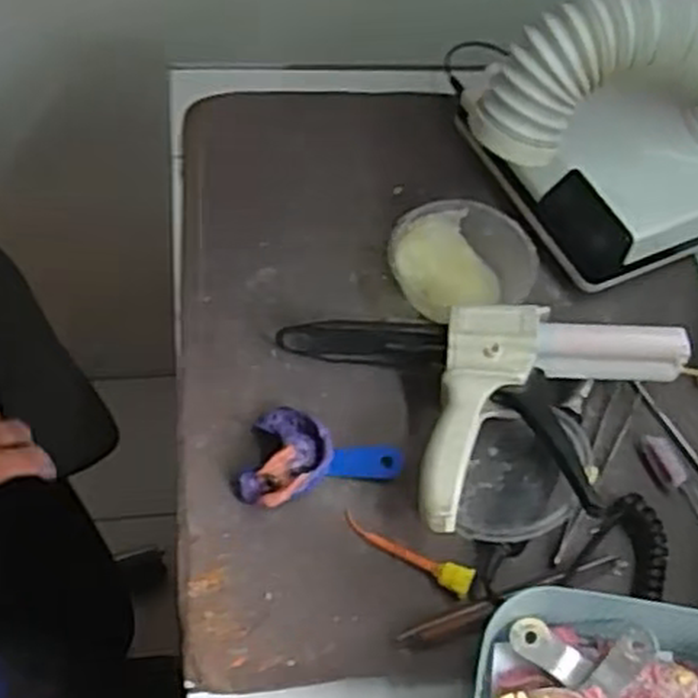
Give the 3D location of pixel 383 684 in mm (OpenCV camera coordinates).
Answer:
(20, 188, 476)

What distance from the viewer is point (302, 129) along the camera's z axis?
0.720m

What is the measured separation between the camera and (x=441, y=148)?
0.691m

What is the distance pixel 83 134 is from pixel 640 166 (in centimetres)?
66.0

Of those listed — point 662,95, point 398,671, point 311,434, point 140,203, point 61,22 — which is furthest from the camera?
point 140,203

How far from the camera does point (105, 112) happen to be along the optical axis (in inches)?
39.57

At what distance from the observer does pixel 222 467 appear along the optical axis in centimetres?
54.4

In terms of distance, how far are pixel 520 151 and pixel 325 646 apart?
32.8 cm

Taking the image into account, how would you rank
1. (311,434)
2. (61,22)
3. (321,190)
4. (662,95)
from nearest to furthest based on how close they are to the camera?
1. (311,434)
2. (662,95)
3. (321,190)
4. (61,22)

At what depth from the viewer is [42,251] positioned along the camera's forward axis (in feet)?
3.699

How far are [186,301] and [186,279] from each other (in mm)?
21

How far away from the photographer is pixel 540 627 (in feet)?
1.517

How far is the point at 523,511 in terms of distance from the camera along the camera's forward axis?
509 mm

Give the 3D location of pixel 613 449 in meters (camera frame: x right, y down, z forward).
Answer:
(0.176, 0.066, 0.562)

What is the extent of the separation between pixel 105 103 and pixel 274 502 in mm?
635

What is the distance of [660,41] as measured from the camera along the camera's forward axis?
1.689 ft

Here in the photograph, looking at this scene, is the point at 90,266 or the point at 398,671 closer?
the point at 398,671

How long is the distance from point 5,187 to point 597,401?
78.5cm

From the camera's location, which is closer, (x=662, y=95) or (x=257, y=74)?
(x=662, y=95)

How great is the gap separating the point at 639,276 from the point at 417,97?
0.242 m

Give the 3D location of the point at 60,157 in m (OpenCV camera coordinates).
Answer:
(-0.331, -0.220, 1.047)

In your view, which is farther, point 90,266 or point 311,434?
point 90,266

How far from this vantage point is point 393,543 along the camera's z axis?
0.518m
